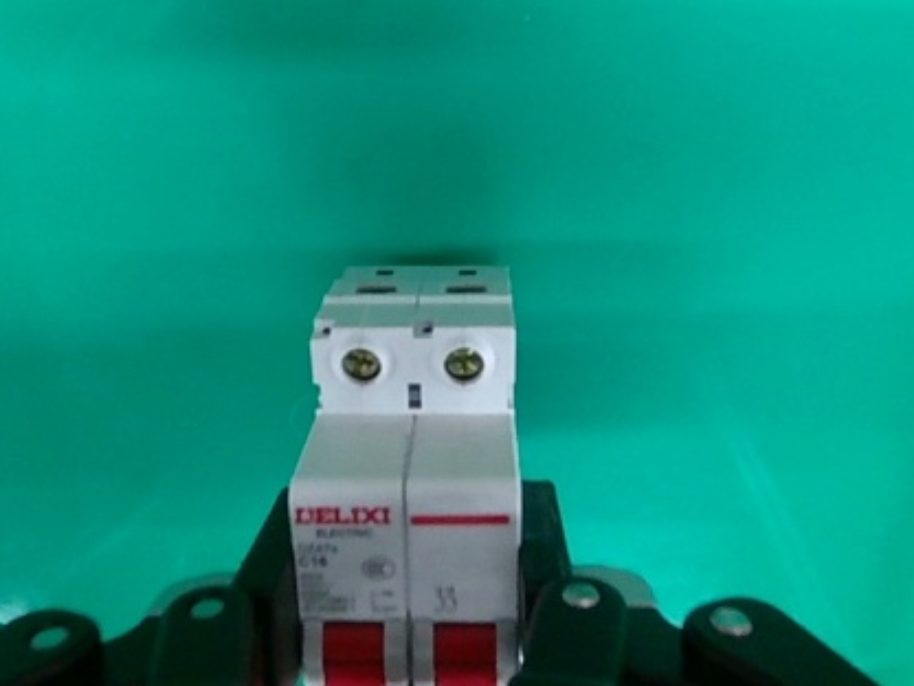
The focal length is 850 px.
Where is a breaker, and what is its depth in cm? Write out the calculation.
Position in the image: (414, 434)
Endpoints: (288, 506), (519, 501)
Span in pixels = sqrt((519 - 288)^2 + (506 - 501)^2) = 231 px
True span ≈ 3.6 cm
Distance = focal length * true span / span in pixels = 850 * 3.6 / 231 = 13.2 cm
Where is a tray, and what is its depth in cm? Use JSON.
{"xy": [860, 238], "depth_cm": 19.1}
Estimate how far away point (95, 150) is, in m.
0.185
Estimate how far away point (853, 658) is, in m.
0.241
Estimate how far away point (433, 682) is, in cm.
13.5
